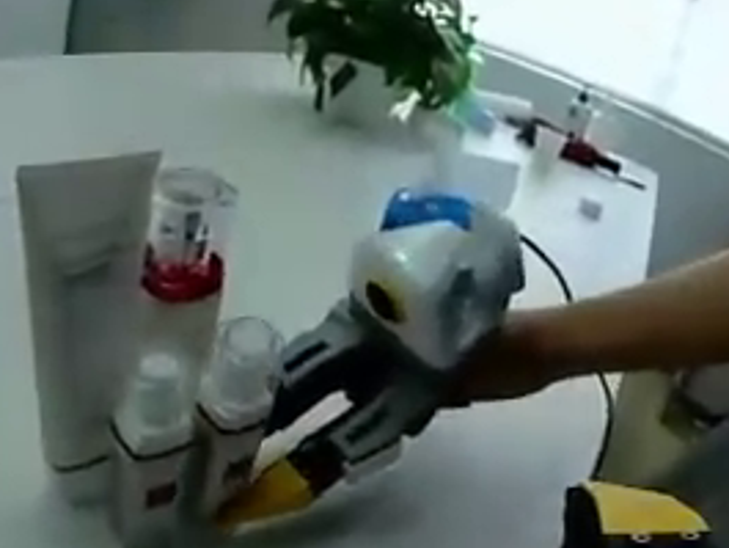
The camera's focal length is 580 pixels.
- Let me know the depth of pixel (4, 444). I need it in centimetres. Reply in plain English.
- The z-distance from the camera to pixel (4, 444) is 26.9cm.
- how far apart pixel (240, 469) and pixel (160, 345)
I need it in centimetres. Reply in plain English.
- The Euclidean distance from pixel (240, 469) to pixel (160, 345) measures 7.2cm.
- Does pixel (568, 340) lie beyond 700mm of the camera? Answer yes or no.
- no
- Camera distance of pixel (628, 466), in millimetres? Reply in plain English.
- In camera coordinates, pixel (628, 466) has a depth of 1707mm.
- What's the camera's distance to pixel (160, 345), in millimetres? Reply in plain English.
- From the viewpoint of this photo, pixel (160, 345) is 249mm away.
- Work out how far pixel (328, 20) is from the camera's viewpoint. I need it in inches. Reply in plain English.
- The camera sees pixel (328, 20) at a depth of 39.1in.
